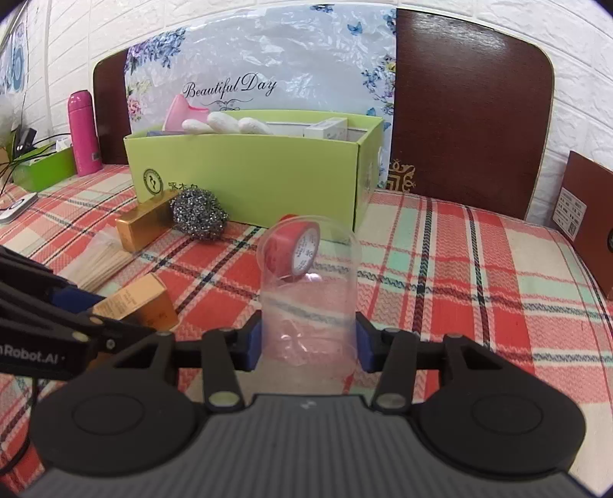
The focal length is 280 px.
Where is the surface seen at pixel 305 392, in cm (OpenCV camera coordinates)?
(-0.1, 7.7, 13.7)

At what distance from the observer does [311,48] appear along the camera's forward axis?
0.301 m

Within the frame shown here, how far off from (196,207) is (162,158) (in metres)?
0.096

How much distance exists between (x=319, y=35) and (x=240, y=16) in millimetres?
128

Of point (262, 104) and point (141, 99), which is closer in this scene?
point (262, 104)

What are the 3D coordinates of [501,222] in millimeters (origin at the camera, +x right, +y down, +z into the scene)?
(229, -30, 279)

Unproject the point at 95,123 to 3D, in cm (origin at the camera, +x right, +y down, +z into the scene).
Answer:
(-51.7, -30.4, 50.2)

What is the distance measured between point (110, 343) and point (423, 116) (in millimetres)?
371

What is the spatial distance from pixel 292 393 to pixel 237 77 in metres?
0.398

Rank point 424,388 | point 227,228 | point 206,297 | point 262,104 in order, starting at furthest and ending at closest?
point 262,104 > point 227,228 > point 206,297 > point 424,388

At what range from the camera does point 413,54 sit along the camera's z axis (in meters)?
0.267

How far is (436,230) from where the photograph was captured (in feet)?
0.868

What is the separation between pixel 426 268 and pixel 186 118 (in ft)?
1.182

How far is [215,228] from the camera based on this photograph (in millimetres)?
226

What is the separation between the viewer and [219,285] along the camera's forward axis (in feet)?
0.670

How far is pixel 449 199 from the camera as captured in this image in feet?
1.129

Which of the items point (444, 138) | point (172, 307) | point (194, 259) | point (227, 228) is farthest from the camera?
point (444, 138)

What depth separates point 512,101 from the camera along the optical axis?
0.809 feet

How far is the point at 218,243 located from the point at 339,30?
294 mm

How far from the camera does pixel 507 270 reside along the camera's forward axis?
21.2 centimetres

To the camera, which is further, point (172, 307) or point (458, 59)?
point (458, 59)

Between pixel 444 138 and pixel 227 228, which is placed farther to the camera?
pixel 444 138

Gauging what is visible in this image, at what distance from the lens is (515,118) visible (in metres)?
0.256
